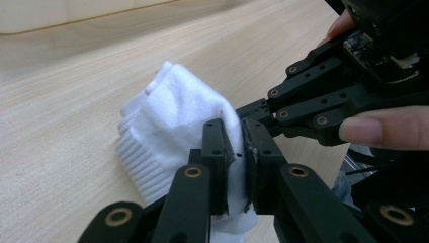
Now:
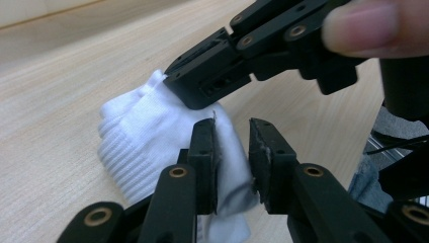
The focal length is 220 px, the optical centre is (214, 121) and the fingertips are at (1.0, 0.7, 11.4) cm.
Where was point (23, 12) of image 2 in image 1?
[45, 20]
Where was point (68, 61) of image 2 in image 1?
[84, 68]
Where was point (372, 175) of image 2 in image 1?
[346, 190]
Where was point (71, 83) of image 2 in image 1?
[86, 90]
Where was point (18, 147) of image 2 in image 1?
[36, 148]
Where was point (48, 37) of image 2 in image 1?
[65, 45]
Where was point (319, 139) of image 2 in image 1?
[304, 155]
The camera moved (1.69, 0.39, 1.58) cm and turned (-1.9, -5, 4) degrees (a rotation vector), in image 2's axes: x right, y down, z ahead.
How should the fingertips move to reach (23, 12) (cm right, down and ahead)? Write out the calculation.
In image 1: (45, 20)
Lens distortion: small
With the camera's turn undone = (45, 20) rotated by (1.9, 5, -4) degrees = (65, 28)
Shift in x = 65 - 23 = 42 px
Pixels from centre = 65 - 214 = -149 px
Depth = (focal length · move right - pixels from centre · move ahead) / shift = (220 · 1.69 - (-149) · 1.58) / 42 = (371.8 - (-235.42)) / 42 = 607.22 / 42 = 14.5 cm
Right of the camera = (x - centre x) · depth / focal length = (23 - 214) · 14.5 / 220 = -12.6 cm
Down from the camera = (y - centre y) · depth / focal length = (12 - 121) · 14.5 / 220 = -7.2 cm
From the fingertips = (right, down, depth) - fingertips = (-12.6, -7.2, 14.5) - (1.0, 0.7, 11.4) = (-13.6, -7.9, 3.1) cm
Between the fingers? no
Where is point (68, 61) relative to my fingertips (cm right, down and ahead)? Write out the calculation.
In image 1: (84, 68)
Lens distortion: small
With the camera's turn undone = (84, 68) rotated by (1.9, 5, -4) degrees = (104, 71)
Shift in x = 104 - 68 = 36 px
Pixels from centre = 104 - 214 = -110 px
Depth = (focal length · move right - pixels from centre · move ahead) / shift = (220 · 1.69 - (-110) · 1.58) / 36 = (371.8 - (-173.8)) / 36 = 545.6 / 36 = 15.2 cm
Right of the camera = (x - centre x) · depth / focal length = (68 - 214) · 15.2 / 220 = -10.1 cm
Down from the camera = (y - centre y) · depth / focal length = (61 - 121) · 15.2 / 220 = -4.1 cm
From the fingertips = (right, down, depth) - fingertips = (-10.1, -4.1, 15.2) - (1.0, 0.7, 11.4) = (-11.1, -4.8, 3.8) cm
Between the fingers? no
